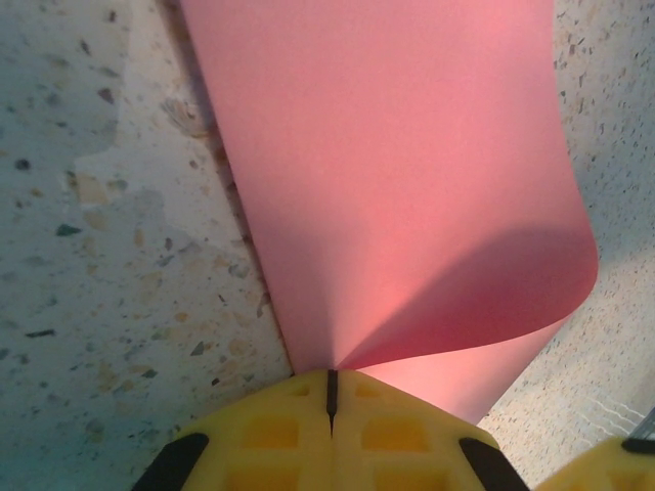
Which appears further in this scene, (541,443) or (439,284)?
(541,443)

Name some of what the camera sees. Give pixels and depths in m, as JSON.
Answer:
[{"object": "sheet", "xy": [389, 184], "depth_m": 0.087}]

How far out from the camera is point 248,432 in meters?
0.07

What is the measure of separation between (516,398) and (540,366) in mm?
20

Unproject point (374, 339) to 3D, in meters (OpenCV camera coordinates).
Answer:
(0.012, 0.024, 0.100)

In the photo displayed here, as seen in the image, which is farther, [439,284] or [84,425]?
[439,284]

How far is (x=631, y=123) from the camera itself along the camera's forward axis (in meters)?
0.15

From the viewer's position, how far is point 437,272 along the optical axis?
109 mm

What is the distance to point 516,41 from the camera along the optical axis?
0.10 m

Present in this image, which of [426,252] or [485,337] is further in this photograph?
[485,337]

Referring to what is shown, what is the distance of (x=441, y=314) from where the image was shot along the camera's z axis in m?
0.12

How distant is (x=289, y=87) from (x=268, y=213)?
0.070 feet

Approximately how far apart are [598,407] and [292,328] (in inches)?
12.10

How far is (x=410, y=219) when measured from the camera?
9.5 cm

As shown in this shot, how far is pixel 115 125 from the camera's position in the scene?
0.170 feet

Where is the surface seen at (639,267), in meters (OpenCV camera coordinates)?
(0.182, 0.013, 0.231)

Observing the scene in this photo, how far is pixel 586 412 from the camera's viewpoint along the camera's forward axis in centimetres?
27.2
